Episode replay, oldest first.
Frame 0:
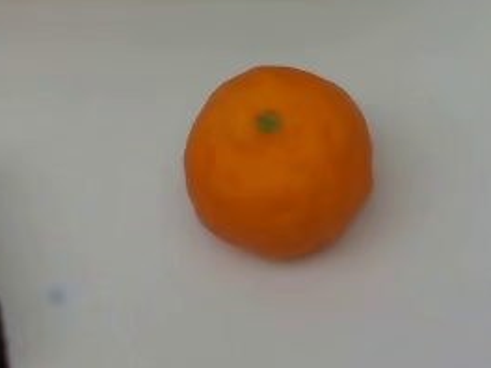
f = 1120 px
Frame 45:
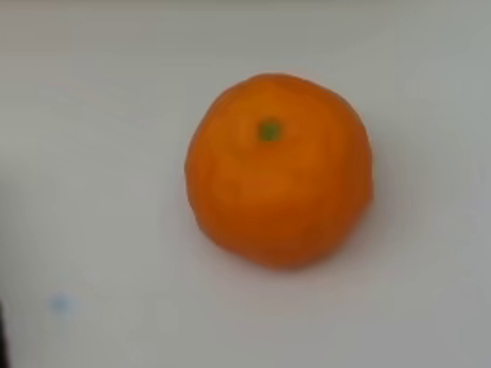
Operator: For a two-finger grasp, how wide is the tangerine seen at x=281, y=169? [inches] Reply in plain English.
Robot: 2.7 inches
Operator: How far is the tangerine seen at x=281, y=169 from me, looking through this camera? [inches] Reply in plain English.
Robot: The depth is 15.9 inches.
